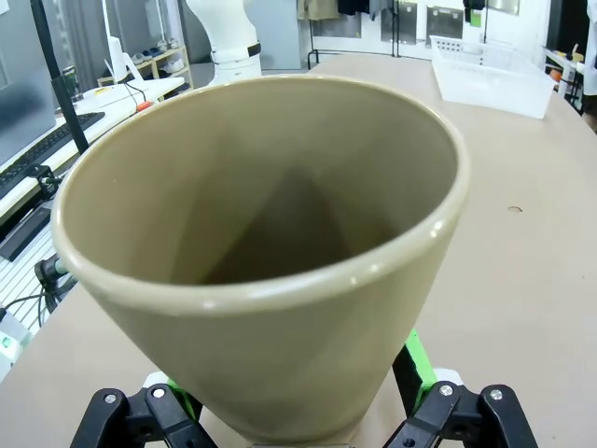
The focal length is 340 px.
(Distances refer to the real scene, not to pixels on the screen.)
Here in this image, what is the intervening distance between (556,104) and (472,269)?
22.75 inches

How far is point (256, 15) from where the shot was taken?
124.13 inches

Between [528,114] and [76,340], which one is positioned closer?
[76,340]

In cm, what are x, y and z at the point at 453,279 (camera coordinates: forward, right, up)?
(22.7, 11.1, -3.1)

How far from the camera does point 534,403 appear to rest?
0.490ft

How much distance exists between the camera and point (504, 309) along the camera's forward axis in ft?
0.666

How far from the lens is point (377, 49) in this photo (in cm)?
334.3

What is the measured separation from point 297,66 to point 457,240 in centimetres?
376.3

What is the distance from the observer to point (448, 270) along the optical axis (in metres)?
0.234

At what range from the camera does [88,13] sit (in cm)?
203.9

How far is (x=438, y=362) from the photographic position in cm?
18.2

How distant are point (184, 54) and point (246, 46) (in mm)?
2756

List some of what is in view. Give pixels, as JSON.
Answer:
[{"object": "cup", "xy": [281, 355]}]

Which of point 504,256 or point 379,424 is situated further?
point 504,256

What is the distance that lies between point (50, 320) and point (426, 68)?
2.611 feet

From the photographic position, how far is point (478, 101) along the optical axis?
47.5cm

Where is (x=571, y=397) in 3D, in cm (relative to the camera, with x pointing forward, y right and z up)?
(14.5, 16.9, -10.1)

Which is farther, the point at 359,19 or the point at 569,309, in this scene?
the point at 359,19
